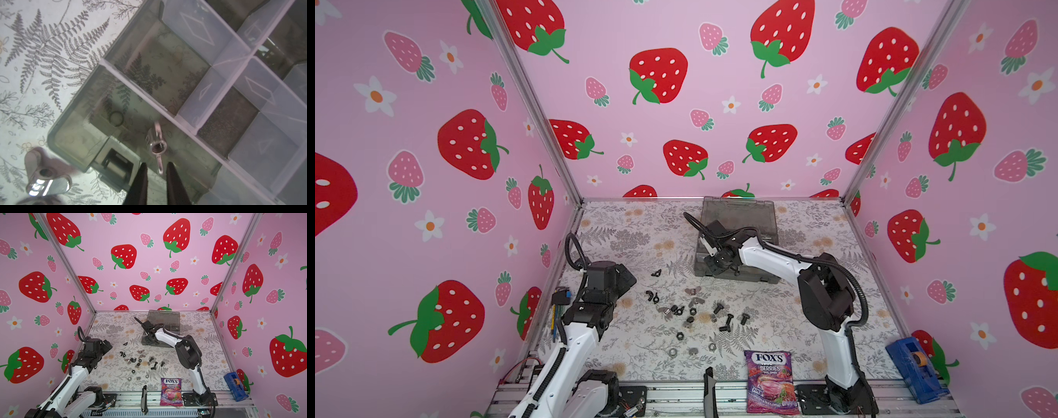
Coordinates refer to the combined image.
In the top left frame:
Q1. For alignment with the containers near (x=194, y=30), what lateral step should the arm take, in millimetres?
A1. It comes to 33 mm right.

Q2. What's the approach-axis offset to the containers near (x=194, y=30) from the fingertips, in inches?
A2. That'd be 2.3 in.

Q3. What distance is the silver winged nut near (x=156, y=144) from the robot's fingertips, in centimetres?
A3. It's 2.9 cm.

